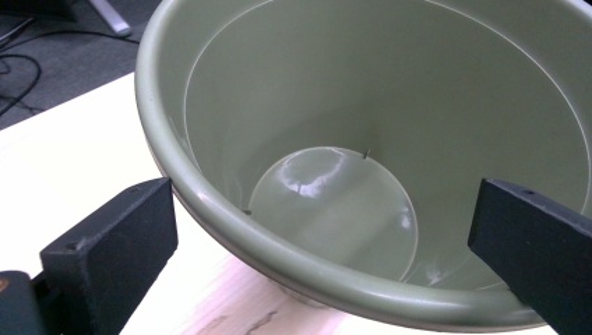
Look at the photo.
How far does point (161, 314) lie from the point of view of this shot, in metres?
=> Approx. 0.247 m.
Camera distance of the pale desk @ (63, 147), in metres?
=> Approx. 0.329 m.
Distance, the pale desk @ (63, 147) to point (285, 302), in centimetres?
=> Approx. 29.0 cm.
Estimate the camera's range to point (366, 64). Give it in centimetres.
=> Approx. 20.2 cm.
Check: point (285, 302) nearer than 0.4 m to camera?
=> Yep.
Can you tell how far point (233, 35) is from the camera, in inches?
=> Approx. 6.9 in.
